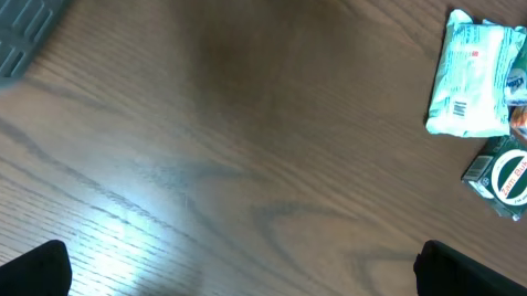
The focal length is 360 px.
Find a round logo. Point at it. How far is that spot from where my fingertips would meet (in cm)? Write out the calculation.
Where the fingertips would meet: pixel (237, 262), depth: about 9.5 cm
Round logo: pixel (516, 169), depth: about 35.7 cm
Ahead = object depth - fingertip depth = 35.7 - 9.5 = 26.2 cm
Right of the fingertips: about 27.8 cm
Down from the fingertips: about 0.0 cm
Total distance = sqrt(ahead^2 + right^2 + down^2) = sqrt(26.2^2 + 27.8^2 + 0.0^2) = 38.2 cm
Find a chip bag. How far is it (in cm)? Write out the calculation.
Pixel: (470, 114)
Opposite edges: (466, 135), (486, 23)
Size in pixels = sqrt((486 - 466)^2 + (135 - 23)^2) = 114 px
Real size: about 10.8 cm
Distance from the camera = focal length * real size / size in pixels = 360 * 10.8 / 114 = 34.1 cm
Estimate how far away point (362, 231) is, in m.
0.359
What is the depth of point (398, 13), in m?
0.360
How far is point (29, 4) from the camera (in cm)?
24.3
